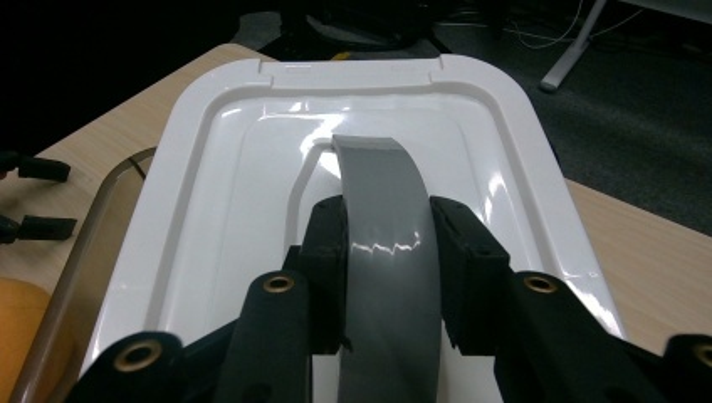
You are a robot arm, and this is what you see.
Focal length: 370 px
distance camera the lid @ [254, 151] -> 0.202 m.
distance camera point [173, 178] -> 0.181 m.
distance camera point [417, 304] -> 0.085 m.
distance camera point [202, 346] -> 0.064 m.
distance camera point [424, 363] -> 0.083 m.
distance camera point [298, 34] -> 1.567 m.
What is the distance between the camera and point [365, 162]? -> 0.121 m.
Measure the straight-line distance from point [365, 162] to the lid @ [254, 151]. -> 0.101 m.
